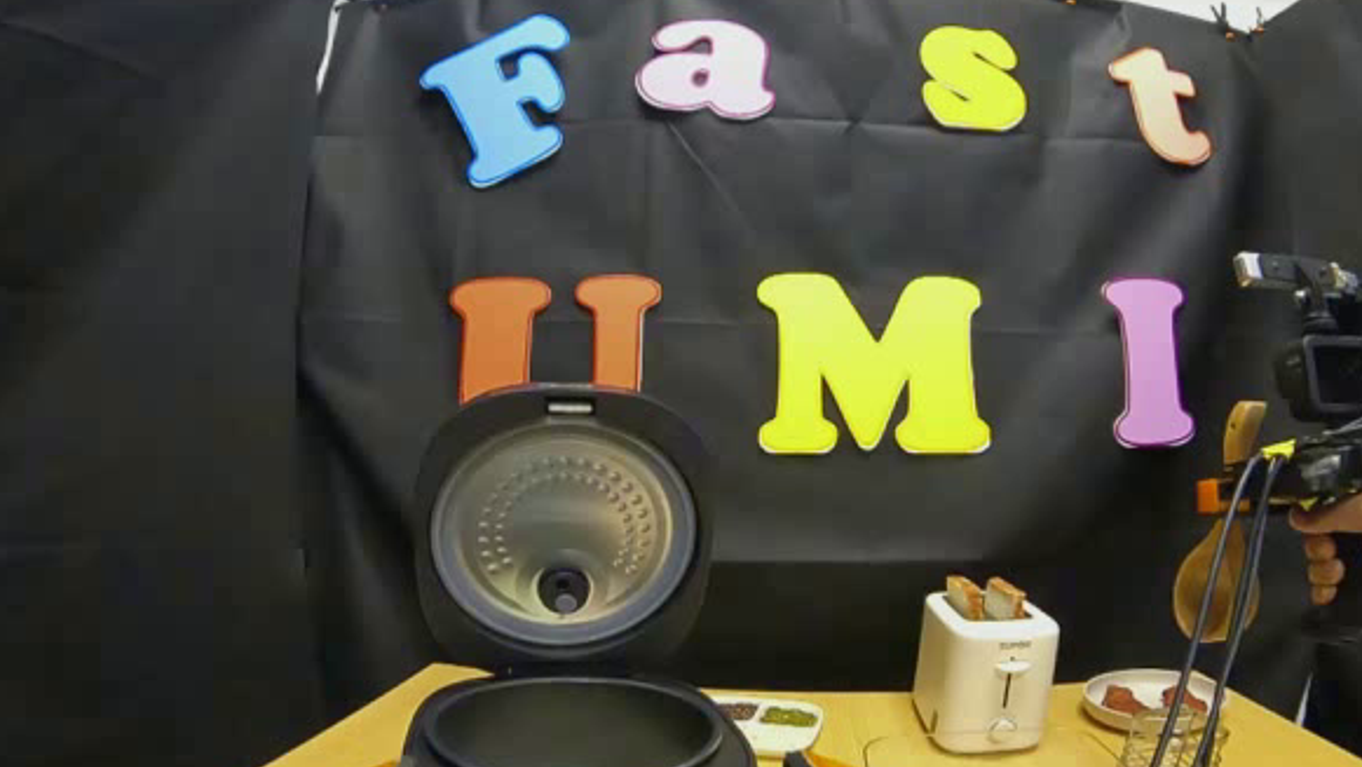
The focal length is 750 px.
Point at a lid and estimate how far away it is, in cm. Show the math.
Position in the image: (559, 474)
Edge pixels: (420, 527), (706, 521)
Apparent size = sqrt((706 - 420)^2 + (527 - 521)^2) = 286 px
Real size: about 20.9 cm
Distance from the camera = focal length * real size / apparent size = 750 * 20.9 / 286 = 54.8 cm
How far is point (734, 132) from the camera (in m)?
1.057
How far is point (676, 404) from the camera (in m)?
1.065
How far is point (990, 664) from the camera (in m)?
0.662
